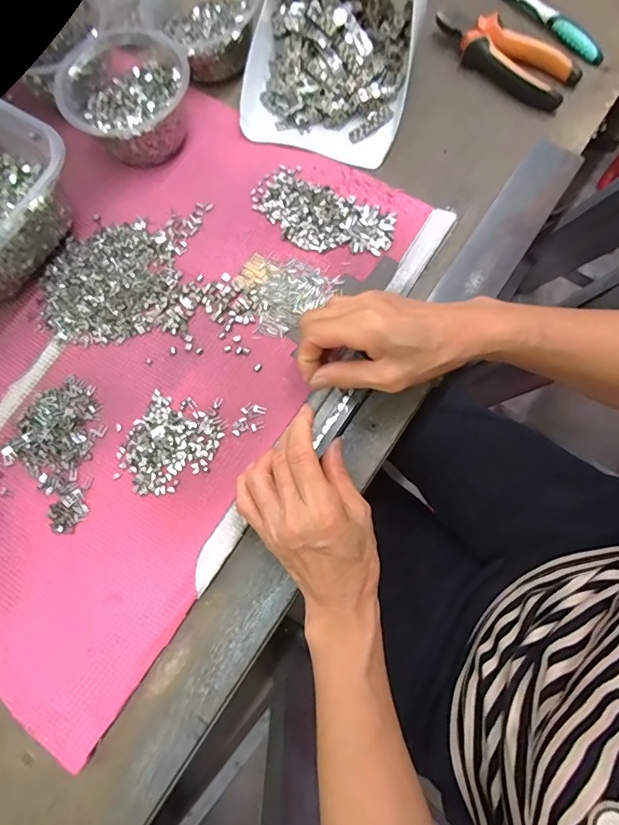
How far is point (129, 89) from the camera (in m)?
0.40
